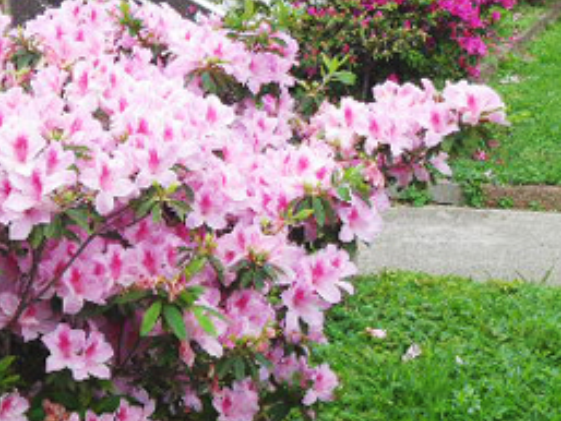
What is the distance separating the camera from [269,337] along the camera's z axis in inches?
121

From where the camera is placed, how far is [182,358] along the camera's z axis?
2.89 m

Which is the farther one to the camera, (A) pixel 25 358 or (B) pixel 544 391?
(B) pixel 544 391

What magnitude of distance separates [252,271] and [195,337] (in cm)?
17

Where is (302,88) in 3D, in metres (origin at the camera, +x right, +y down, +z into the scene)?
(0.06, -0.35, 4.13)

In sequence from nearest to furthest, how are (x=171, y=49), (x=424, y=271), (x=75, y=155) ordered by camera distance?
(x=75, y=155)
(x=171, y=49)
(x=424, y=271)

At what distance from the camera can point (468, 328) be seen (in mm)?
5135

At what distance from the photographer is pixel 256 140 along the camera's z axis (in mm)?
3673

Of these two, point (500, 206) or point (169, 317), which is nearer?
point (169, 317)

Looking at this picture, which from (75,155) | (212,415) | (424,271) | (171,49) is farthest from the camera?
(424,271)

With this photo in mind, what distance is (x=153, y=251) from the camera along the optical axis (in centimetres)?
283

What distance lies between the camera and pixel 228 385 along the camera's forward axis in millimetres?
3136

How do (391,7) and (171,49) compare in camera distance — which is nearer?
(171,49)

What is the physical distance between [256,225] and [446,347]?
2.09 metres

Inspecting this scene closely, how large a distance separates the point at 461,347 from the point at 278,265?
6.74 ft

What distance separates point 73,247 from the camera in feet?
9.36

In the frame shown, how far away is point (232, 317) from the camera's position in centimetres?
297

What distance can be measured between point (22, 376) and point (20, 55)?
3.27 feet

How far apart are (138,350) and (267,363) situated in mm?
270

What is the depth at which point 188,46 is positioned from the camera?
3.78m

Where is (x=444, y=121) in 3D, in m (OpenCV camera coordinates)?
(0.38, -0.21, 3.34)

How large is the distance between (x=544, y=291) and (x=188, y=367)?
283 centimetres

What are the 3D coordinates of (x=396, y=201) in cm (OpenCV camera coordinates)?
(60, -5, 761)
